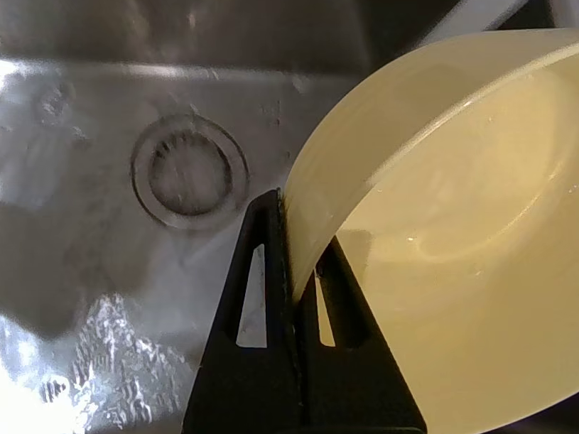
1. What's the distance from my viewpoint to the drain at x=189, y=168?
455 mm
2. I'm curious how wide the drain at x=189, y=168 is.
116 mm
